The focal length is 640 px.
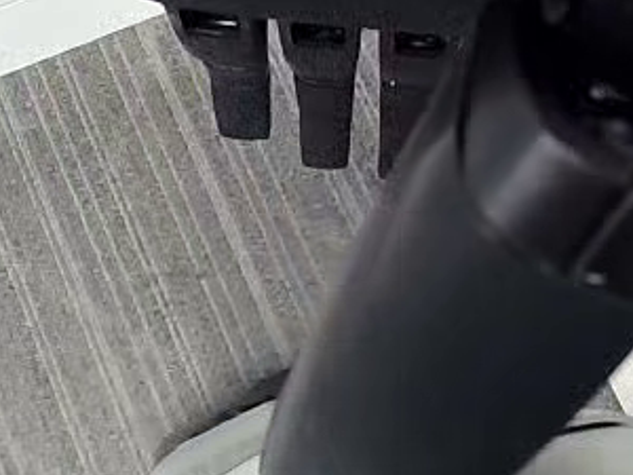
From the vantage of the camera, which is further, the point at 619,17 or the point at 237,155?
the point at 237,155

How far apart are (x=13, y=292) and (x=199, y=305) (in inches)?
7.05

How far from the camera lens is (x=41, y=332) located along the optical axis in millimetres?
681

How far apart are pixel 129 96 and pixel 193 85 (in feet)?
0.215

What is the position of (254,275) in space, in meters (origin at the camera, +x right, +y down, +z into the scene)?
(-0.060, 0.037, 0.663)

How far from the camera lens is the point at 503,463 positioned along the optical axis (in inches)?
2.71

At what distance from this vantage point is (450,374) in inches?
2.46

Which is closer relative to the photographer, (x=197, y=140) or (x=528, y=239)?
(x=528, y=239)

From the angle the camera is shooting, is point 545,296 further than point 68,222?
No

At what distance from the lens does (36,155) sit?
0.709 m

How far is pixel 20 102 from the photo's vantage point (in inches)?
28.30

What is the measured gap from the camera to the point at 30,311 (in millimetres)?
686

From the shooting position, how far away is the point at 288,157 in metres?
0.676

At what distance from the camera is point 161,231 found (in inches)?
26.85

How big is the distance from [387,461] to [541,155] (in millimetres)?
41

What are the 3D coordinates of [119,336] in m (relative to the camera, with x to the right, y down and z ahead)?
(-0.187, 0.095, 0.672)

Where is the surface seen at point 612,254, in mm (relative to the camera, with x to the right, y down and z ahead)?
(24, 1, 49)

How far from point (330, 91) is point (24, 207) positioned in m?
0.636

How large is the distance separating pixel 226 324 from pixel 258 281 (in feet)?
0.165

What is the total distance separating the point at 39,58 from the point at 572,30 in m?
0.760

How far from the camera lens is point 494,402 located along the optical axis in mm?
63
